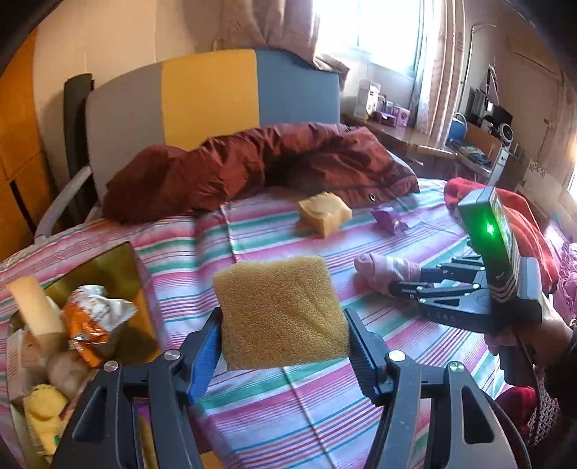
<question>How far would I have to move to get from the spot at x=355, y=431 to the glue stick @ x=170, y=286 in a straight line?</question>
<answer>Not in the image</answer>
<question>What distance separates the spot at x=241, y=292 from the spot at x=346, y=428?</question>
<answer>0.163 m</answer>
<question>What's the range from the camera to the yellow sponge block @ x=281, y=312?</question>
<answer>0.101 m</answer>
<question>Distance, the striped bedsheet @ x=325, y=408 to the spot at x=241, y=130?</question>
<answer>0.896 m</answer>
